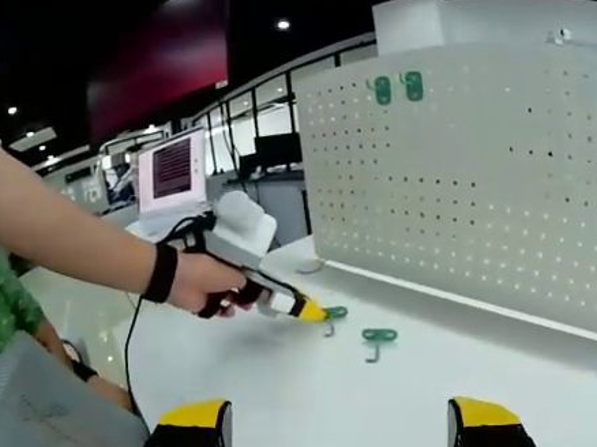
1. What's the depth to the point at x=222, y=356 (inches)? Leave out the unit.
13.6
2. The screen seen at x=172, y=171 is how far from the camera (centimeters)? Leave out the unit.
82.2
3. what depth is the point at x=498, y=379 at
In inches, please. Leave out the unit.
8.5
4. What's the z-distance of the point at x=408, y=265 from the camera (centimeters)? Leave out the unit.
43.3
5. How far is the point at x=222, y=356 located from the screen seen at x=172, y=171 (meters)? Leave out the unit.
0.651
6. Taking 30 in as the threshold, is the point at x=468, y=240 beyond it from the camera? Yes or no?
no
